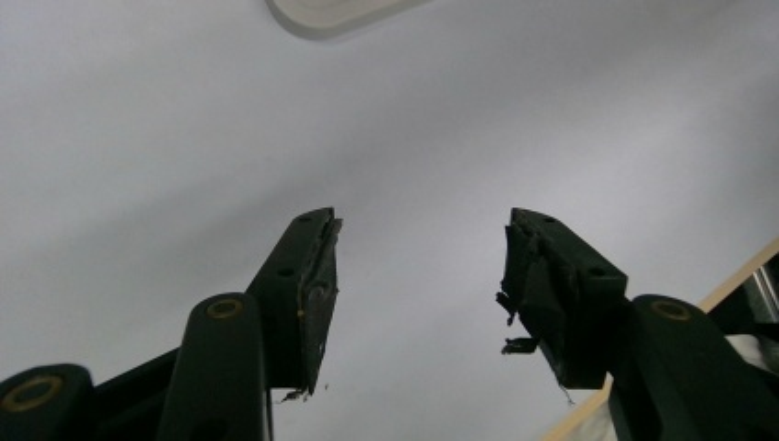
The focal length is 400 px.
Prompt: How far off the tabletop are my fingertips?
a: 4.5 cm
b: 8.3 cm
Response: b

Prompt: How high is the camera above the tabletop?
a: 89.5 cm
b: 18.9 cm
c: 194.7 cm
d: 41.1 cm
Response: b

